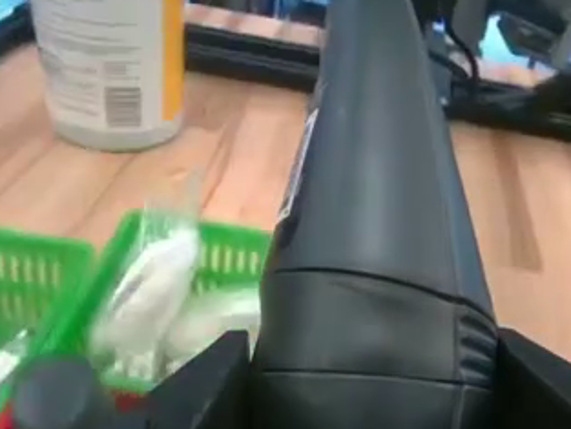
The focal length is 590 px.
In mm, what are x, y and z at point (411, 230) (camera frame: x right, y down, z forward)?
(20, 3, 91)

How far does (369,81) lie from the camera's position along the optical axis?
11.0 cm

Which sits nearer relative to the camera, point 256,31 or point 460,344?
point 460,344

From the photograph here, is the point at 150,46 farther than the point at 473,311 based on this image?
Yes

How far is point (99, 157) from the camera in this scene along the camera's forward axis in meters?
0.461

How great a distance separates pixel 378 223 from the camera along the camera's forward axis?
92mm

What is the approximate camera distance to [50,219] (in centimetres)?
39.7

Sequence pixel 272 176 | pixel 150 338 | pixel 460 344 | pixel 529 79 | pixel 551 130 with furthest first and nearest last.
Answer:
pixel 529 79, pixel 551 130, pixel 272 176, pixel 150 338, pixel 460 344

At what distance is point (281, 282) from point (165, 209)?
0.200m

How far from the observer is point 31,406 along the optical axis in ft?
0.515

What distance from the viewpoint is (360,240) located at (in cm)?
9.0

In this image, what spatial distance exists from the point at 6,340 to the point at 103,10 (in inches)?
8.82

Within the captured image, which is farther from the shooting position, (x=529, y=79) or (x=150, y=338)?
(x=529, y=79)

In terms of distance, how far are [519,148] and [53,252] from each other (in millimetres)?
426

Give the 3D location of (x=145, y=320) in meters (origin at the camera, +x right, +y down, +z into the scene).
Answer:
(-0.058, 0.044, 0.248)

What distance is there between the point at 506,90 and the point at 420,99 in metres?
0.539

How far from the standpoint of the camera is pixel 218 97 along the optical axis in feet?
1.843

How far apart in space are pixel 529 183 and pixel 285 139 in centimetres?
21.4

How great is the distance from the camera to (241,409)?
9.3 cm

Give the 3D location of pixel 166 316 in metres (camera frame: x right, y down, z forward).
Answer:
(-0.051, 0.045, 0.259)

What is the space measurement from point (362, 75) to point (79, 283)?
208 mm

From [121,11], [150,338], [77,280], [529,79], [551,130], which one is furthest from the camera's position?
[529,79]

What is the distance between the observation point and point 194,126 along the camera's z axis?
0.516m
